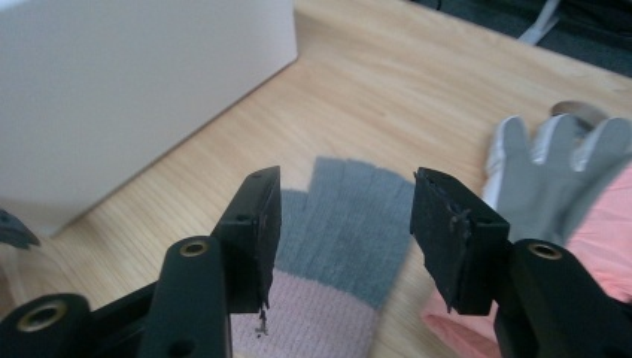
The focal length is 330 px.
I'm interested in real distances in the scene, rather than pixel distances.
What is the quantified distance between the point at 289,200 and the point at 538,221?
16.2cm

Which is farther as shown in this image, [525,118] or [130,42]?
[525,118]

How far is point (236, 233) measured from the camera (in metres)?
0.073

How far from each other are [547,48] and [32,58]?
1.636 m

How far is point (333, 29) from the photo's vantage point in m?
0.387

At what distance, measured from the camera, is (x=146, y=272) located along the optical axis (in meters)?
0.226

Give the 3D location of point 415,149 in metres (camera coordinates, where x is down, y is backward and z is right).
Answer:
(-0.025, -0.278, 0.085)

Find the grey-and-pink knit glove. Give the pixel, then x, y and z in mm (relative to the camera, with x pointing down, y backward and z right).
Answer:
(339, 249), at (48, -217, 16)

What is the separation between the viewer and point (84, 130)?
0.724 ft

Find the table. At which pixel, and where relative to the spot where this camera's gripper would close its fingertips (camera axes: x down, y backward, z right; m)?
(388,90), offset (-0.094, -0.209, 0.063)

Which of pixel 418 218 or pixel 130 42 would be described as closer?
pixel 418 218

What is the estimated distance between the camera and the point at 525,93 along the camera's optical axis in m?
0.311

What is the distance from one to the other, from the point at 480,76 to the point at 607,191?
17.6 centimetres

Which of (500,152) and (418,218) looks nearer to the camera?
(418,218)

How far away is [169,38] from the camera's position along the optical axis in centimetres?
23.0

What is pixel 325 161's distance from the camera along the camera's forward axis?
0.267 meters

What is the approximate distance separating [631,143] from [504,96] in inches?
4.15

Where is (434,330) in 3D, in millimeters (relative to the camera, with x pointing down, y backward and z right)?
(87, -185, 68)

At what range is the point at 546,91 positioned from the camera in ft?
1.022
